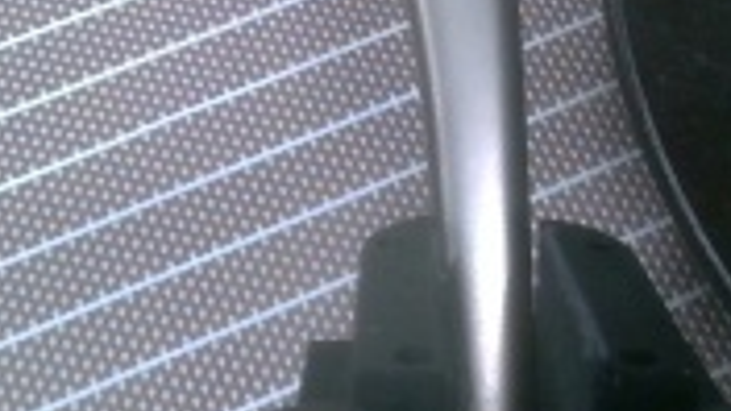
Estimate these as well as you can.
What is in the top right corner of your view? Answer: It is part of a dark object with a curved edge, but too little of it shows to say what it is.
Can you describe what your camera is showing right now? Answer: A shiny metal bar runs down in front of my dark gripper fingers, over a dotted surface with pale parallel stripes, with a dark curved-edged object on the right.
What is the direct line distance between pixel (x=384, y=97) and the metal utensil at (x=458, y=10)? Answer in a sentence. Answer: In the real scene, pixel (x=384, y=97) and the metal utensil at (x=458, y=10) are separated by 2.2 inches, point to point.
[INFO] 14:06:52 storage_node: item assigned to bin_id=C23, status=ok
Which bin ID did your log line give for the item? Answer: Bin C23
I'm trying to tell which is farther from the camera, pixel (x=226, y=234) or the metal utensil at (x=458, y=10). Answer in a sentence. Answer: Depth comparison of pixel (x=226, y=234) and the metal utensil at (x=458, y=10): the farther is pixel (x=226, y=234).
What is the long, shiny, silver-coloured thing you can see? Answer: It is a smooth, slightly curved piece of metal that looks like a handle.
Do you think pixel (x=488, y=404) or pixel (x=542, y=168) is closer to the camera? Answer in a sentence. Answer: Of pixel (x=488, y=404) and pixel (x=542, y=168), nearest the camera position is pixel (x=488, y=404).
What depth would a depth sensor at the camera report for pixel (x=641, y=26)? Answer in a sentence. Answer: The camera sees pixel (x=641, y=26) at a depth of 5.2 inches.
